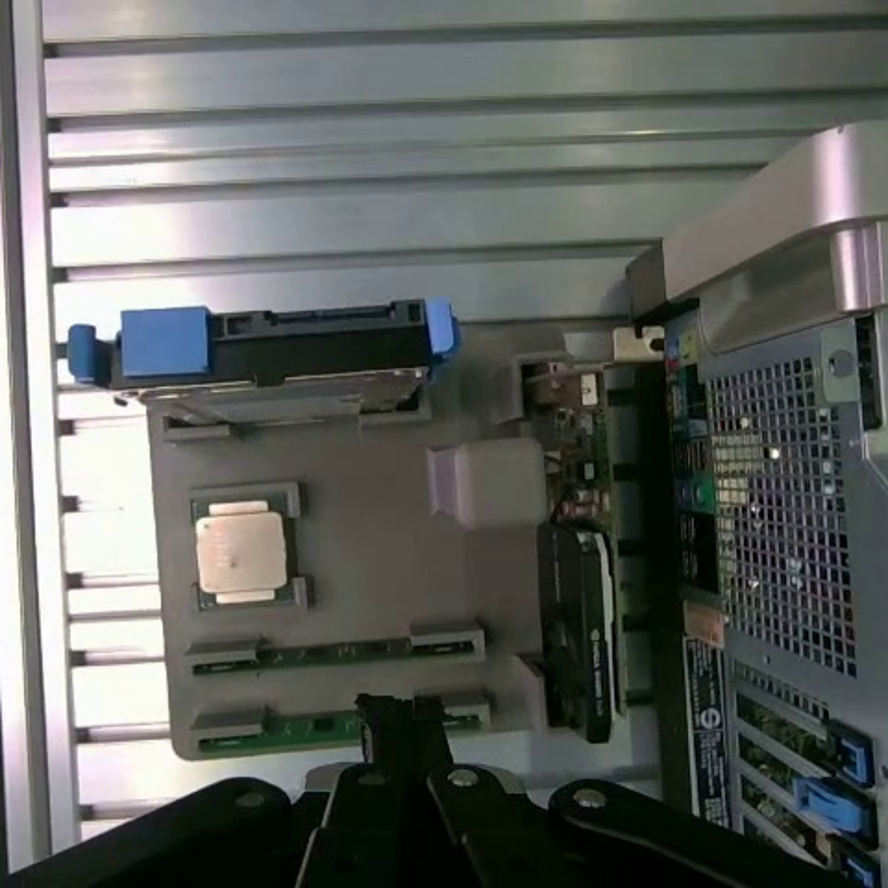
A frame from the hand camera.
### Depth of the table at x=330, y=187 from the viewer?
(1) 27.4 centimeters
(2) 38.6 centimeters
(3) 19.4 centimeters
(2)

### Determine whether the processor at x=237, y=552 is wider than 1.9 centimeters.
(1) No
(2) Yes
(2)

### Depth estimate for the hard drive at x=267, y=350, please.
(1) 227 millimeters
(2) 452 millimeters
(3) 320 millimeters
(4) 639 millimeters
(1)

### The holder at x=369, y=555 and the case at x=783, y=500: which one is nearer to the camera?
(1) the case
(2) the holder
(1)

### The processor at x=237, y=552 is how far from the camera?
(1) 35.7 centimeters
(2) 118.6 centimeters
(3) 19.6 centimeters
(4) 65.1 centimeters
(1)

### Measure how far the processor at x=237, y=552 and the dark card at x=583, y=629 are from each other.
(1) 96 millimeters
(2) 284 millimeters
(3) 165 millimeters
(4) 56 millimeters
(3)

